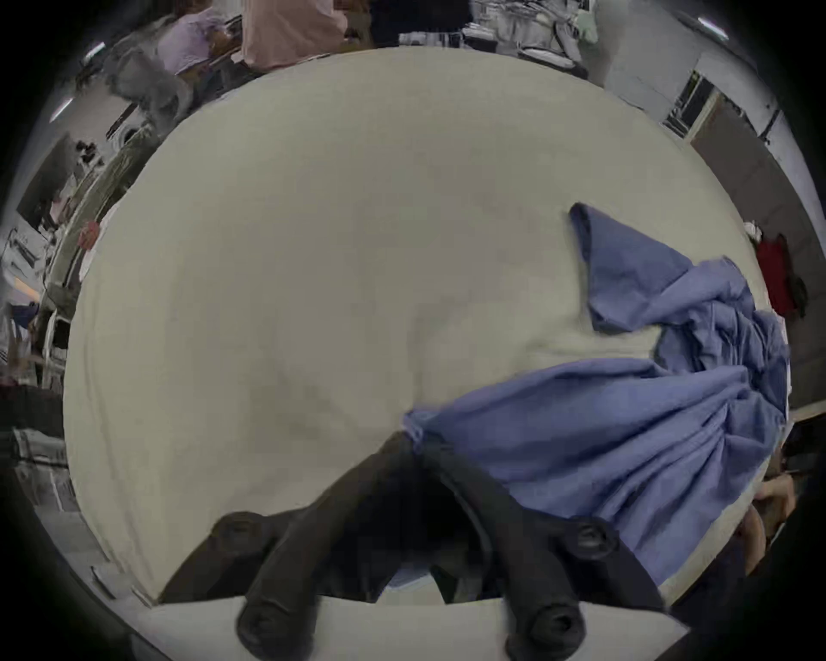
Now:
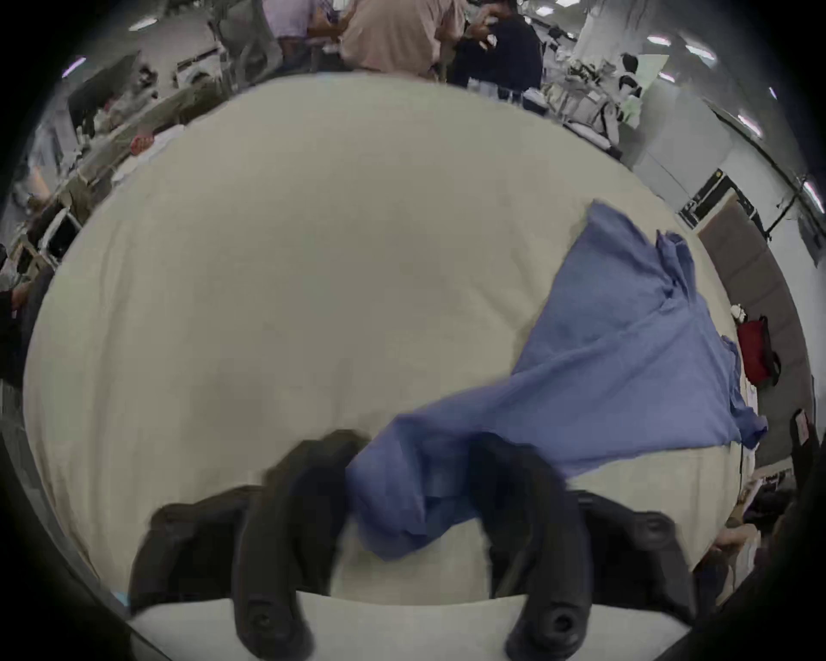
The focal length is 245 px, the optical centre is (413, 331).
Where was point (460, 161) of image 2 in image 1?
[319, 175]
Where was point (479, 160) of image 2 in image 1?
[347, 159]
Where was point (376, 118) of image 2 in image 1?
[244, 155]
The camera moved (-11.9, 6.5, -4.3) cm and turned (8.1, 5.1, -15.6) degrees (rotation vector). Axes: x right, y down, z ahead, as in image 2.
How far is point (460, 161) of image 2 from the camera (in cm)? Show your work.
Match in image 1: (319, 175)
Lens distortion: too large to triangulate
Estimated depth ≈ 24.0 cm
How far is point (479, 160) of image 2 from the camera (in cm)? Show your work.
Match in image 1: (347, 159)
Lens distortion: too large to triangulate
Estimated depth ≈ 24.9 cm
